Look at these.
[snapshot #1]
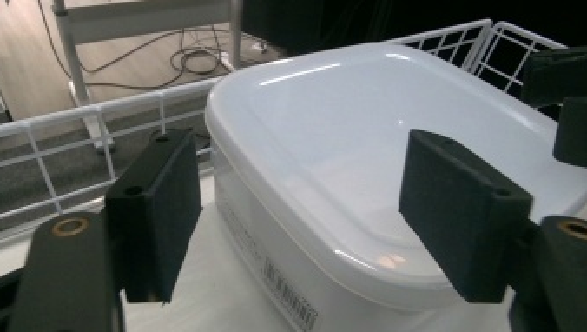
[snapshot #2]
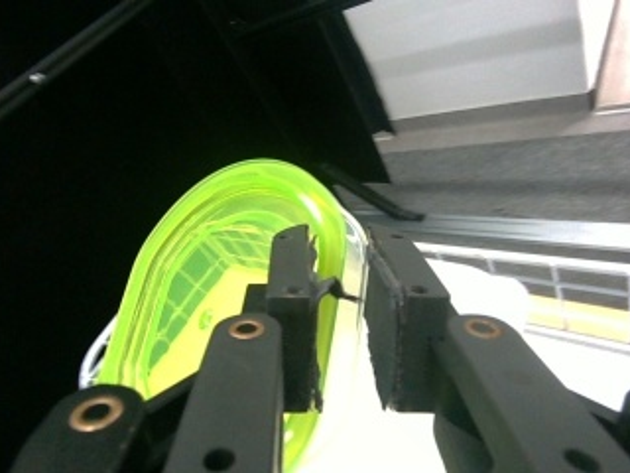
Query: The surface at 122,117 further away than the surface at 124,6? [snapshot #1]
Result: Yes
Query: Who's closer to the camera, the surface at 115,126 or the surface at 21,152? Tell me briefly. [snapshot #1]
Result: Looks like the surface at 21,152.
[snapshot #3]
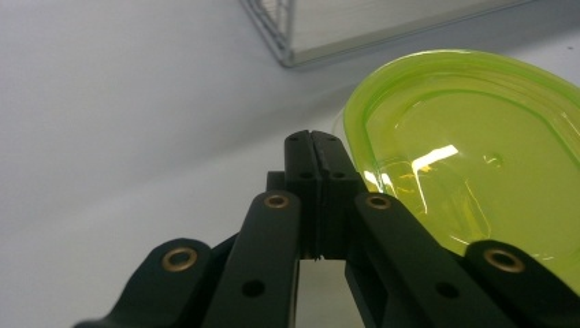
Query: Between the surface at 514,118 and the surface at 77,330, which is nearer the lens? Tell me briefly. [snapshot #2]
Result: The surface at 77,330, it seems.
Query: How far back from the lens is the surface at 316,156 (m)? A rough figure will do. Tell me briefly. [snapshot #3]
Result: Looks like 0.1 meters.
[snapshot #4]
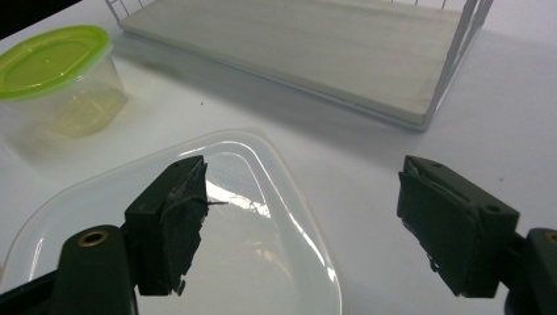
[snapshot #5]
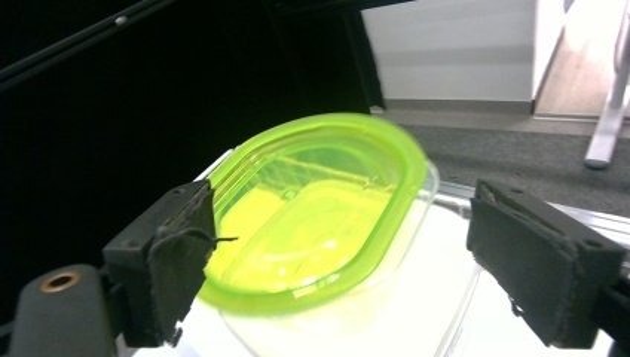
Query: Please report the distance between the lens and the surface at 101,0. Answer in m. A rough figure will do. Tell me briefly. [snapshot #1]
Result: The depth is 2.1 meters.
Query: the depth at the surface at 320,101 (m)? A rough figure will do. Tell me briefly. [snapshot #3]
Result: The camera is 0.2 meters from the surface at 320,101.
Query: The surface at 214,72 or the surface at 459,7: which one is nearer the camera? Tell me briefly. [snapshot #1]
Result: Closer: the surface at 459,7
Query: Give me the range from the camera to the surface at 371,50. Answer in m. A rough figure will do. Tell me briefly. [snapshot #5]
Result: I'd say 1.7 meters.
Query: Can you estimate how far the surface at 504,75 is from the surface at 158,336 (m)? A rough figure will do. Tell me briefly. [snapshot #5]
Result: Around 1.7 meters.
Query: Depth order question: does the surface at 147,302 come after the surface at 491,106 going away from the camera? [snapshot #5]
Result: No
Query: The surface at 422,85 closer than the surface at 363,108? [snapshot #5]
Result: No
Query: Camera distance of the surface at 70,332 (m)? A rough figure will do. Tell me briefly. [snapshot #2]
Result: The depth is 1.0 meters.
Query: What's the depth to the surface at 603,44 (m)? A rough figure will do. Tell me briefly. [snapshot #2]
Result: I'd estimate 1.6 meters.
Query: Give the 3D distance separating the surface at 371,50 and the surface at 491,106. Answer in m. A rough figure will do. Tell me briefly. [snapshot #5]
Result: That's roughly 0.7 meters.
